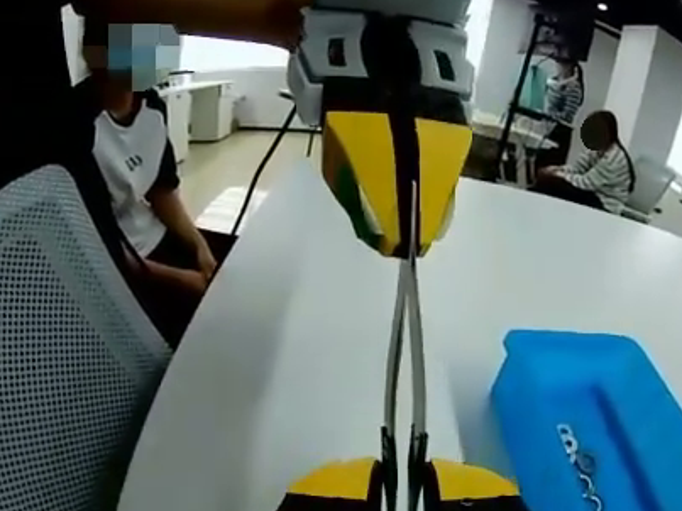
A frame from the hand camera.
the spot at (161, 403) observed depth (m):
0.195
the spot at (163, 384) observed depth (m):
0.208
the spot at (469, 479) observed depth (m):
0.077
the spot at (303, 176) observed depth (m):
0.592
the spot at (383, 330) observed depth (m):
0.274
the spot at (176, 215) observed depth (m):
0.835
